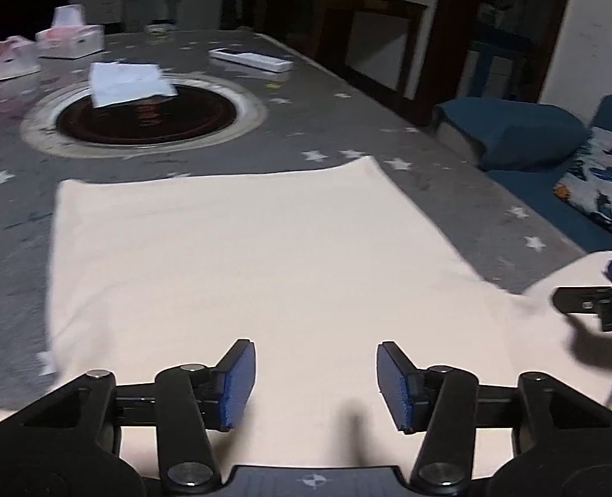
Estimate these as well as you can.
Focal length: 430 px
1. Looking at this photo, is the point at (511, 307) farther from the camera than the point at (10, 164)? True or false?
false
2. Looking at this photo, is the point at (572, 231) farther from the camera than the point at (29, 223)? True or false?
true
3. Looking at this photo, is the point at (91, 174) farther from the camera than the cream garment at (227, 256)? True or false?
true
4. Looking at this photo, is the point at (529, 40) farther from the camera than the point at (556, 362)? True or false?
true
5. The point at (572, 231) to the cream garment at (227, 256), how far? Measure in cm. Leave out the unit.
112.9
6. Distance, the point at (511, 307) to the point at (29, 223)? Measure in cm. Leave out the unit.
35.4
